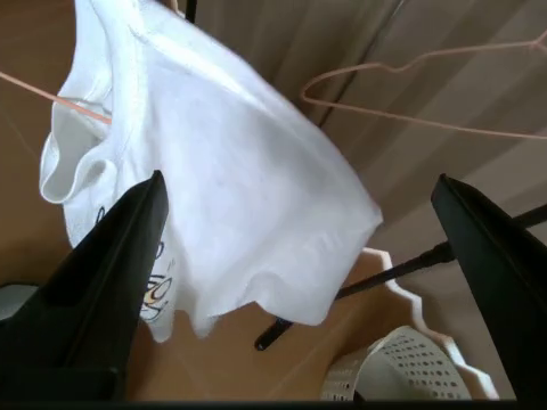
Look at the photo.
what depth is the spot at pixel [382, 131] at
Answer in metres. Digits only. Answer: 1.107
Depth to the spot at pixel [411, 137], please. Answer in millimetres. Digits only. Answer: 1036
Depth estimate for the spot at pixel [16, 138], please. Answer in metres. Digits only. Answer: 1.235
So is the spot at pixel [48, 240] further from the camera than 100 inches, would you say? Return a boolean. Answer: false
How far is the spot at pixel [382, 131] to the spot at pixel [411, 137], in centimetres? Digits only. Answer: 10.0
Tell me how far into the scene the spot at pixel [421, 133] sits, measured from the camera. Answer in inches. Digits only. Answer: 39.6
